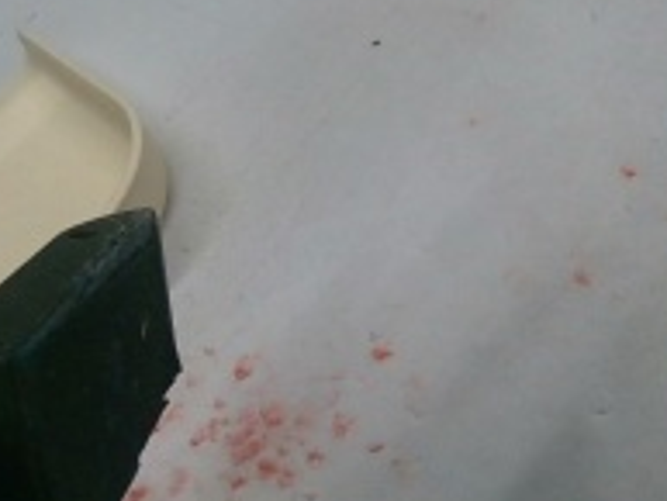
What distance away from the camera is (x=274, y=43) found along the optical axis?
22.8cm

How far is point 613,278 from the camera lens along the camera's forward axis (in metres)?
0.151

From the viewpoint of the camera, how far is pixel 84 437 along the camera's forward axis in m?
0.086

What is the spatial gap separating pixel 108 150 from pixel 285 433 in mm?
105

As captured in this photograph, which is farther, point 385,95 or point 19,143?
point 19,143

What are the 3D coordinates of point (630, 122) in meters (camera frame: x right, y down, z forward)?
(0.069, -0.030, 0.171)

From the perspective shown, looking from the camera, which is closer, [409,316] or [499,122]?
[409,316]

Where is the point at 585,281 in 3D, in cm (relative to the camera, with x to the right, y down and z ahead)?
(5.3, 0.7, 15.3)

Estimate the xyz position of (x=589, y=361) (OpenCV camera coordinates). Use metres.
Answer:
(0.051, 0.022, 0.143)

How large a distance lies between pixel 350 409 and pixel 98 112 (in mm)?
120

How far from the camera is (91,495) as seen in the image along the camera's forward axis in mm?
86

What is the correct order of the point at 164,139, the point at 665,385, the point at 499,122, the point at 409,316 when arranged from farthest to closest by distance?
the point at 164,139, the point at 499,122, the point at 409,316, the point at 665,385

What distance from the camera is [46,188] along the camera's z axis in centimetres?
22.3

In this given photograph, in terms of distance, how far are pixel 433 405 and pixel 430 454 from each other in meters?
0.010

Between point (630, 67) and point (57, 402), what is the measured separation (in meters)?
0.154

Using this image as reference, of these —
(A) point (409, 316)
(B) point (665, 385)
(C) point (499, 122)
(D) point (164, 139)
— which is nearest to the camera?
(B) point (665, 385)

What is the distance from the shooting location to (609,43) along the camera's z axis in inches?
7.30

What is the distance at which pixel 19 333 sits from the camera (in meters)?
0.078

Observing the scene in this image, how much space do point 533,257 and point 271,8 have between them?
0.124 metres

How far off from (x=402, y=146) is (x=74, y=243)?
10.6 cm

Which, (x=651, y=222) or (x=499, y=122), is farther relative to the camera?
(x=499, y=122)

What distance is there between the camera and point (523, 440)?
0.456ft

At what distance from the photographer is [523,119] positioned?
0.595 ft
